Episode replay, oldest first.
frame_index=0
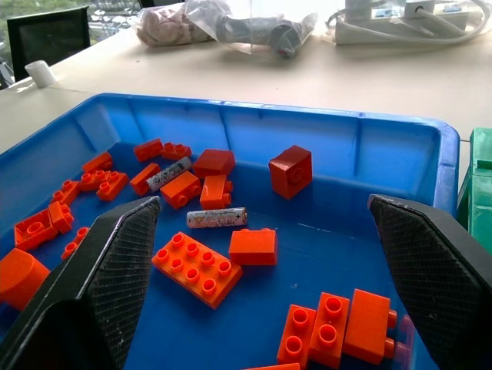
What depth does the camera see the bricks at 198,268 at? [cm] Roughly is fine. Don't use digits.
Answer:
twenty centimetres
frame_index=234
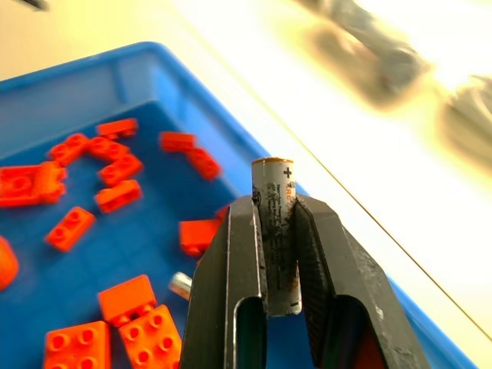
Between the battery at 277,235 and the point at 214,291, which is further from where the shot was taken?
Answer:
the battery at 277,235
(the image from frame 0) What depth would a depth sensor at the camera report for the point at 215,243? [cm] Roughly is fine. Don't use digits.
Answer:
twenty-three centimetres
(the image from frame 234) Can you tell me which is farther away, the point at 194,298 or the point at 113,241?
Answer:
the point at 113,241
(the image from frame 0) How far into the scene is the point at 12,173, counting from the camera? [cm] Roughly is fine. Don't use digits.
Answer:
twenty-eight centimetres
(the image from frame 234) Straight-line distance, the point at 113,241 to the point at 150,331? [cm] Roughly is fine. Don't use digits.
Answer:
seven centimetres
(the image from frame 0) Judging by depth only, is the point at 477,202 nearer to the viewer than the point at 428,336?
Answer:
no
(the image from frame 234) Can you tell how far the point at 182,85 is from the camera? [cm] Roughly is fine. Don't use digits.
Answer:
twenty-seven centimetres
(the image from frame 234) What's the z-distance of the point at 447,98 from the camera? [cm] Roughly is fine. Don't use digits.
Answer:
thirty-eight centimetres
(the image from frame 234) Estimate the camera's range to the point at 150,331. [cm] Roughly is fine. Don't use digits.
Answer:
eighteen centimetres
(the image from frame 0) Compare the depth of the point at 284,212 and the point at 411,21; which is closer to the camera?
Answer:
the point at 284,212
